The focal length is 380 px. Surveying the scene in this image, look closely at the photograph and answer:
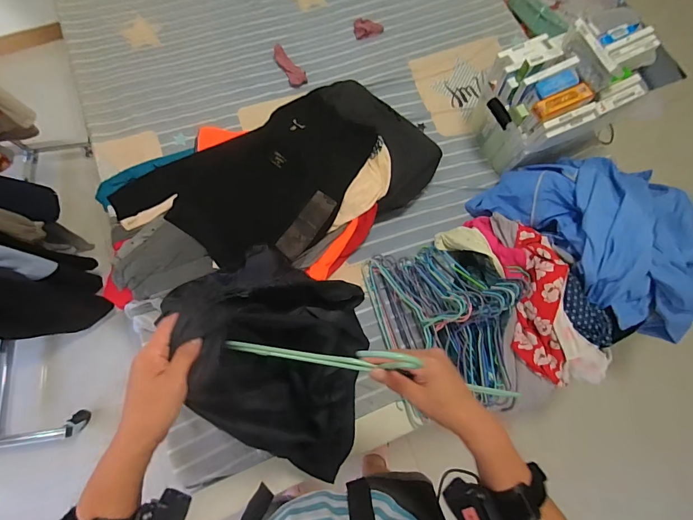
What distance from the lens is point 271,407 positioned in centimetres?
68.0

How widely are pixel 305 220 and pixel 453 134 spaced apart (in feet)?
1.842

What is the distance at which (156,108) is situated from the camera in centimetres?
123.3

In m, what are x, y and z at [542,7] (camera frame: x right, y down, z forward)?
(0.948, -1.223, 1.849)

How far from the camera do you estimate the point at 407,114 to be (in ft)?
4.040

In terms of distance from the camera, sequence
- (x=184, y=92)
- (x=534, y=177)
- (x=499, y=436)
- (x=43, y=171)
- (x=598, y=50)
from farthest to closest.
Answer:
(x=43, y=171)
(x=184, y=92)
(x=534, y=177)
(x=598, y=50)
(x=499, y=436)

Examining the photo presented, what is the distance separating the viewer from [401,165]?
3.490ft

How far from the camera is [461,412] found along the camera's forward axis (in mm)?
407

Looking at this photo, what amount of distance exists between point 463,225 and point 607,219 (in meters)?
0.332

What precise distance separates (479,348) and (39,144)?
6.075ft

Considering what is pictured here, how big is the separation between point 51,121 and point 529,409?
206.2 centimetres

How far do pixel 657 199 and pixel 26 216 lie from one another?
169.6 centimetres

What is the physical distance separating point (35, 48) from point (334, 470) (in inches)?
74.56

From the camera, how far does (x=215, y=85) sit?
1256 mm

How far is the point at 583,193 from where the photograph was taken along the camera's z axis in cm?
93.8

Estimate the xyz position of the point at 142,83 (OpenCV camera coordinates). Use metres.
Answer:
(-0.672, -0.581, 1.261)

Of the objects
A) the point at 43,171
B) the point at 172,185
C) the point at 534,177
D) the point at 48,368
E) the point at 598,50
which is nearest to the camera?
the point at 598,50

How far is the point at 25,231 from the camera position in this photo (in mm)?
1074

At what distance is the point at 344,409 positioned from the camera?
0.896 meters

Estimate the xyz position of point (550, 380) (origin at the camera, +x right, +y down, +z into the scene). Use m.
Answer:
(0.502, 0.297, 0.942)

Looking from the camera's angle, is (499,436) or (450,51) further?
(450,51)

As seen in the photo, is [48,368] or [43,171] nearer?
[48,368]
